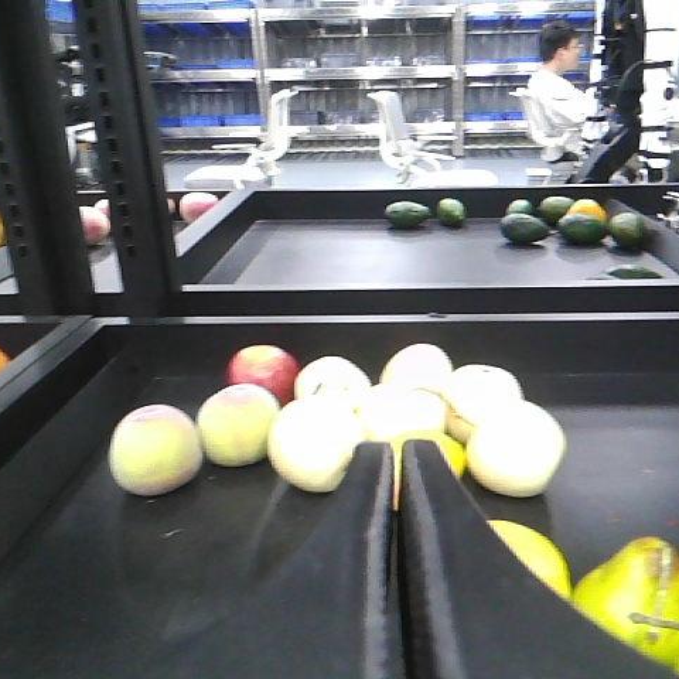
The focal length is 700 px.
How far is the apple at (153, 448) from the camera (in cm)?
61.2
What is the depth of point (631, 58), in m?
2.24
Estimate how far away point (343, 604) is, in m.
0.07
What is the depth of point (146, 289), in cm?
85.4
